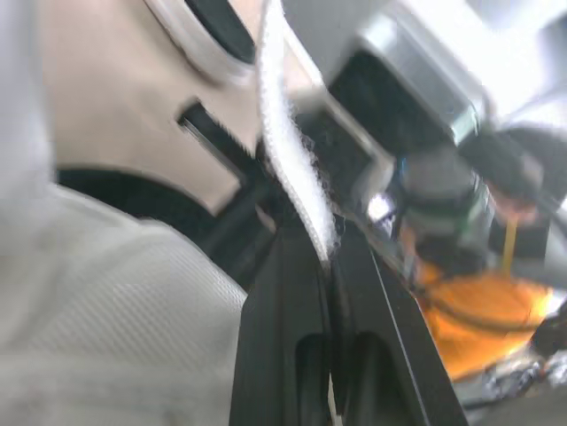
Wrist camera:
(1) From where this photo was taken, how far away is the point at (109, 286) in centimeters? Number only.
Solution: 7.6
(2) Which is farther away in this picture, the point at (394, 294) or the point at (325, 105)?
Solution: point at (325, 105)
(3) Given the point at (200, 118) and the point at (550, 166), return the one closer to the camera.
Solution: point at (550, 166)
